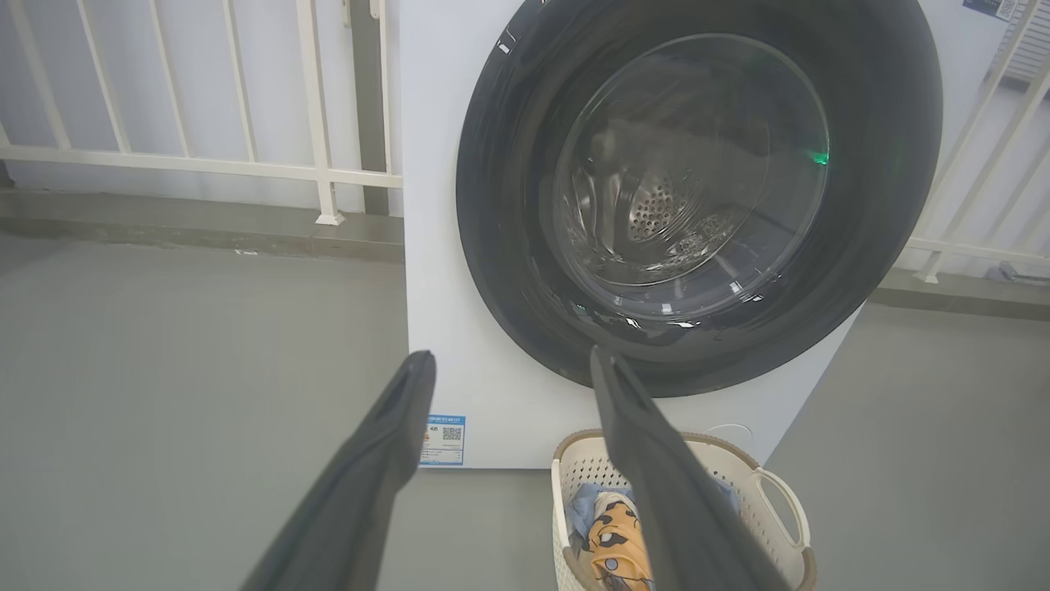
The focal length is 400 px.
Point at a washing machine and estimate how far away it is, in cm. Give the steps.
Location: (668, 150)
Opposite edges: (405, 234), (909, 234)
Span in pixels = 909 - 405 = 504 px
Physical span ≈ 54.5 cm
Distance = focal length * physical span / span in pixels = 400 * 54.5 / 504 = 43.3 cm
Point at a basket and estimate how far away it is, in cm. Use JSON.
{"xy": [581, 465], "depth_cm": 58.8}
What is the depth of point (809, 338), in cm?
48.8
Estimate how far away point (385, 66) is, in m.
1.076
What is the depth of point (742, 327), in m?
0.498
